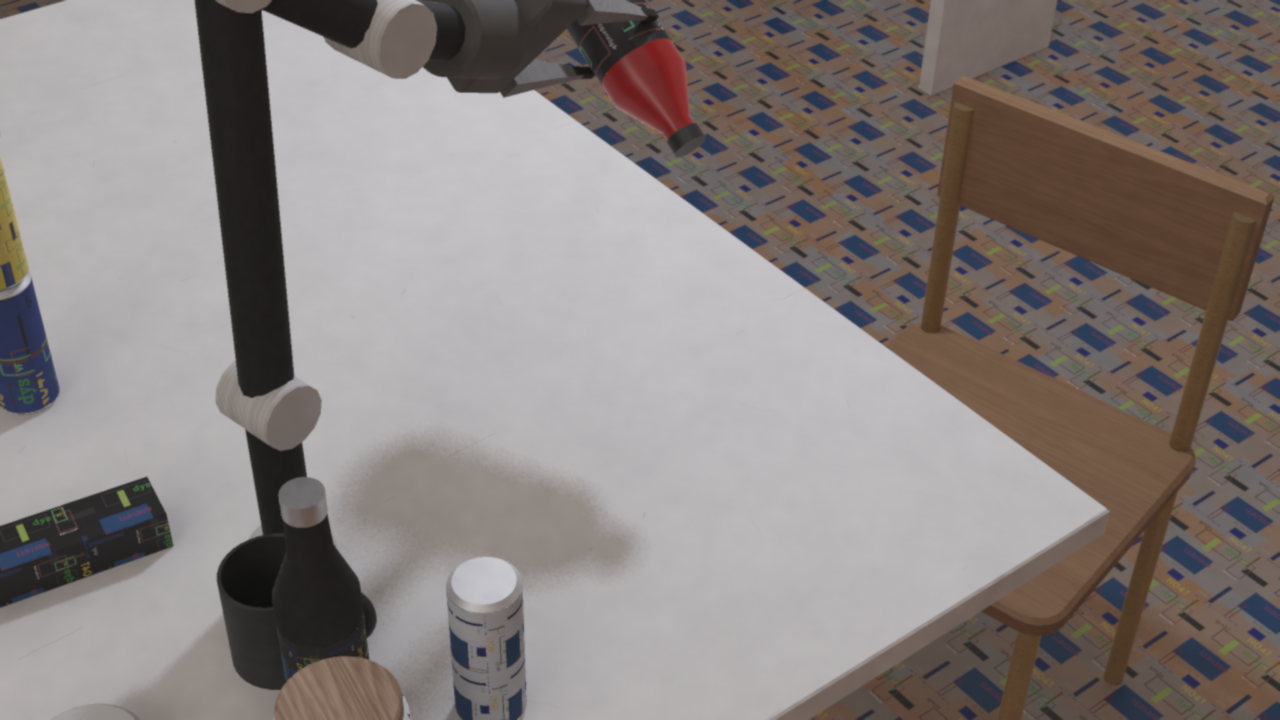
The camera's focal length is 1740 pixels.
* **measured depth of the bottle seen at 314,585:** 1.16 m
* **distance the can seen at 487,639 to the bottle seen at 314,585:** 0.13 m
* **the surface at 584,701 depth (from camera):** 1.29 m
